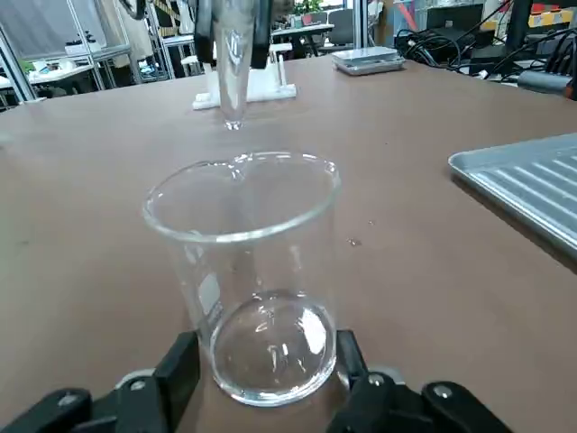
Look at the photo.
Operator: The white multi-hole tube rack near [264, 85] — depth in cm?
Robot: Around 72.7 cm.
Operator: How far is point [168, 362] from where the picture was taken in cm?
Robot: Around 11.9 cm.
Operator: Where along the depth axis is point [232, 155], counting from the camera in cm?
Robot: Around 46.3 cm.
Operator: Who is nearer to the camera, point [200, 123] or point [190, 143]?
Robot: Point [190, 143].
